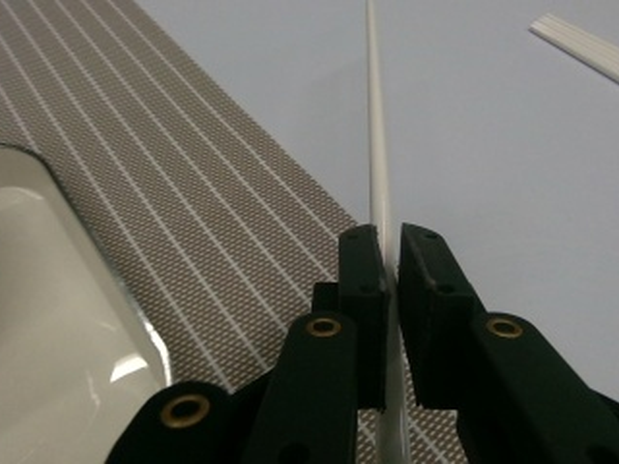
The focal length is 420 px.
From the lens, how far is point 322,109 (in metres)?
0.217

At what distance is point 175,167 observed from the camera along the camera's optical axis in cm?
19.5

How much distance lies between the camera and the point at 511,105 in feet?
0.708

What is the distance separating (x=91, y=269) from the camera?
162mm

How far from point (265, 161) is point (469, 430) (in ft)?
0.494

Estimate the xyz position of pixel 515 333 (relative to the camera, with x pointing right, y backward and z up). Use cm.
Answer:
(3.5, -6.7, -1.7)

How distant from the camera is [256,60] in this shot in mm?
241

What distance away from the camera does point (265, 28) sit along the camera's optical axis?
0.259m

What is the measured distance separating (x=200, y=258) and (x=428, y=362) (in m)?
0.113

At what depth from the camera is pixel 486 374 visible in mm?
62

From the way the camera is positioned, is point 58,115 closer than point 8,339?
No

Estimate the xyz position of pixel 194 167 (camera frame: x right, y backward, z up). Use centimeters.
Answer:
(-5.1, -19.5, 2.9)

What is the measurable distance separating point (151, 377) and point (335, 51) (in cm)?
19.6

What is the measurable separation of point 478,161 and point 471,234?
1.72 inches

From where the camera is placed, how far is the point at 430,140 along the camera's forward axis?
0.203 m

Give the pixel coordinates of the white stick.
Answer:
(378, 165)

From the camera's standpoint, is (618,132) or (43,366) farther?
(618,132)

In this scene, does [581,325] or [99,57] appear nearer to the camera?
[581,325]
